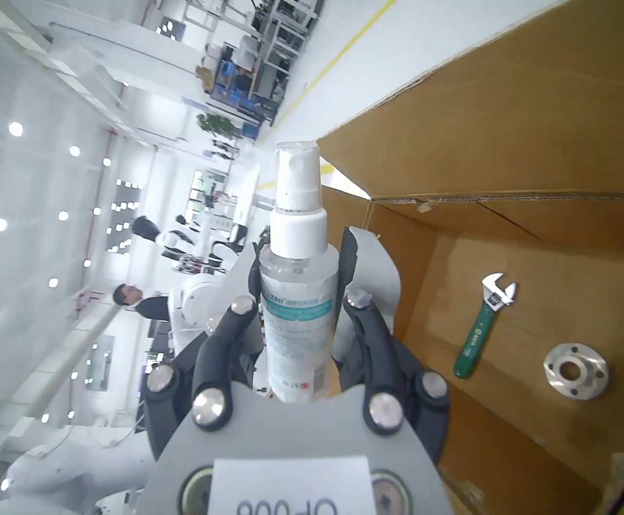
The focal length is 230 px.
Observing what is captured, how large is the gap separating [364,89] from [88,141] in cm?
584.5

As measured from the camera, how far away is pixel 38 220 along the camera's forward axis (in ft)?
12.259

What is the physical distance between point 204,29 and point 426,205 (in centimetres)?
696.3

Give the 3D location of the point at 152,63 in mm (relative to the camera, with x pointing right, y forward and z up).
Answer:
(-2862, 4350, 3697)

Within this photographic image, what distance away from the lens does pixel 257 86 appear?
4.618 m

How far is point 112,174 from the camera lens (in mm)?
5723

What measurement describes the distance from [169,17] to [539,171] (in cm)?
746.4

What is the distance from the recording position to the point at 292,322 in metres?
0.110

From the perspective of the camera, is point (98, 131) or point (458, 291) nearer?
point (458, 291)

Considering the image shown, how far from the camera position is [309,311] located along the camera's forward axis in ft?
0.354

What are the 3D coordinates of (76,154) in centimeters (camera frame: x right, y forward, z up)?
(-442.8, 446.6, 193.6)

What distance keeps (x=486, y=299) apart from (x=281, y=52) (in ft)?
17.783

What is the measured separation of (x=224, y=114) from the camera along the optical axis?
5.392 m

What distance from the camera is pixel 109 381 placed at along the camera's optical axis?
527.5 cm

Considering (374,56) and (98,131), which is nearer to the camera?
(374,56)

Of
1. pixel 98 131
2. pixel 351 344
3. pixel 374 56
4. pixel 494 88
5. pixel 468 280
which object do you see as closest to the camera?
pixel 351 344

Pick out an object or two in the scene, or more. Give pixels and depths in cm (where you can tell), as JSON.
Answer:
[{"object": "green-handled wrench", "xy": [480, 327], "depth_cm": 30.1}, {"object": "round metal flange", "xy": [575, 370]}, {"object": "clear spray bottle", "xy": [297, 312]}]

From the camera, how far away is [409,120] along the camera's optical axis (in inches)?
6.64
